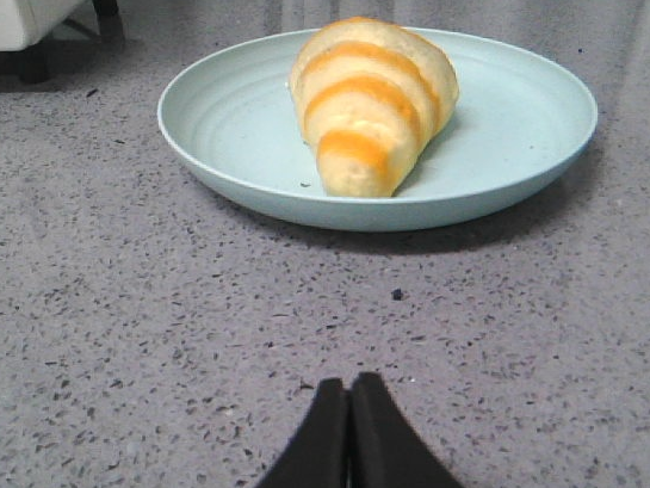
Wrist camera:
Question: Which side would I find the pale green plate at (511, 130) on relative to my fingers, left or right? Tell me briefly.
Answer: right

Question: Check the distance from my fingertips to the bread at (367, 100). Tell me briefly.
Answer: About 16.5 cm.

Question: From where this photo was taken, how far away is the pale green plate at (511, 130)? Tell me briefly.
Answer: It's roughly 29.9 cm from the lens.

Question: State the up/down offset of the pale green plate at (511, 130) from the gripper's pointing line in the gripper's own frame. Tell me briefly.
Answer: Offset is 2.8 cm up.

